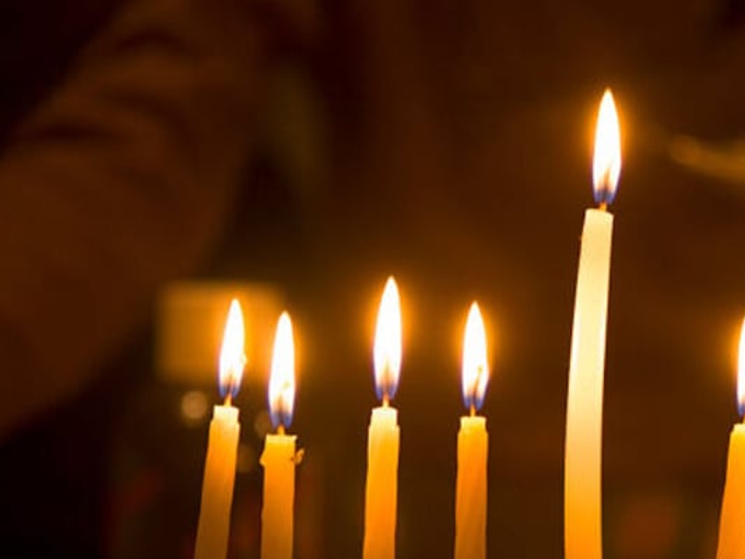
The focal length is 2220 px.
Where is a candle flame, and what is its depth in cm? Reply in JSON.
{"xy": [389, 343], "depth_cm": 53.8}
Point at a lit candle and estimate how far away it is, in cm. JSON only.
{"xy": [589, 418], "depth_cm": 50.8}
